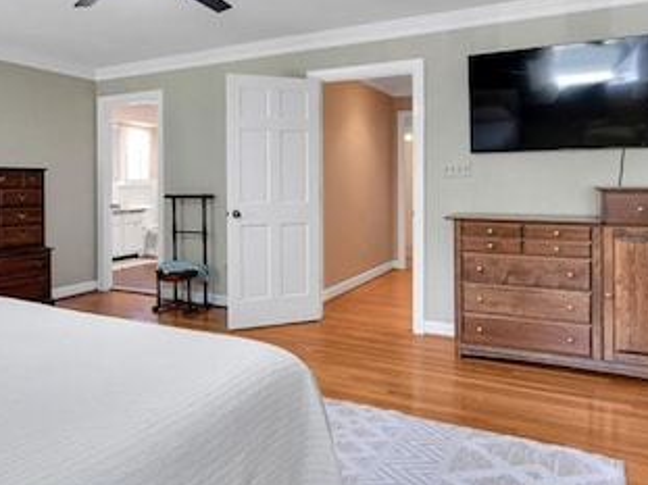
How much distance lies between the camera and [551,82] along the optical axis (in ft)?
12.4

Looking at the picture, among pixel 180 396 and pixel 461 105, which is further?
pixel 461 105

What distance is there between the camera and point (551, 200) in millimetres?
3989

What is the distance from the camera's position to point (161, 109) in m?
5.21

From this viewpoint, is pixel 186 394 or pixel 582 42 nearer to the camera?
pixel 186 394

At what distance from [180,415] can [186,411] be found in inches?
0.9

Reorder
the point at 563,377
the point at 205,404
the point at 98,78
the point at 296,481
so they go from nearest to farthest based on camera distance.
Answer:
1. the point at 205,404
2. the point at 296,481
3. the point at 563,377
4. the point at 98,78

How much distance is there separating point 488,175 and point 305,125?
1489mm

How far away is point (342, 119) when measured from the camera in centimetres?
589

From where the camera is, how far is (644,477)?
2443 millimetres

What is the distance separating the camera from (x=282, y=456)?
4.89 ft

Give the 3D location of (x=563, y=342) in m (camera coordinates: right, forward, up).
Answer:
(1.40, 3.59, -0.57)

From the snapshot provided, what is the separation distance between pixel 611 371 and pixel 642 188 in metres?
1.07

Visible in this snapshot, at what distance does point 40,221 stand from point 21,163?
78 centimetres

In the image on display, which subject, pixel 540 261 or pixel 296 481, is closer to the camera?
pixel 296 481

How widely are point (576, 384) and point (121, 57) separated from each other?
14.8 ft

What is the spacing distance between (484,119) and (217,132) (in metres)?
2.37

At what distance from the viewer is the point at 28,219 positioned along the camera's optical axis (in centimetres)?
434

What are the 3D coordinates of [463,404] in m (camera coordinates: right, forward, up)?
(0.70, 3.09, -0.83)

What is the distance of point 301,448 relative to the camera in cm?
159

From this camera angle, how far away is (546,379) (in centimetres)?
349

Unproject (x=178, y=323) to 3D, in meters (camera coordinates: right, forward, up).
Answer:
(-1.24, 4.58, -0.66)

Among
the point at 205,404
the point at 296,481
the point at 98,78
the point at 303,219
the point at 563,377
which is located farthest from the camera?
the point at 98,78
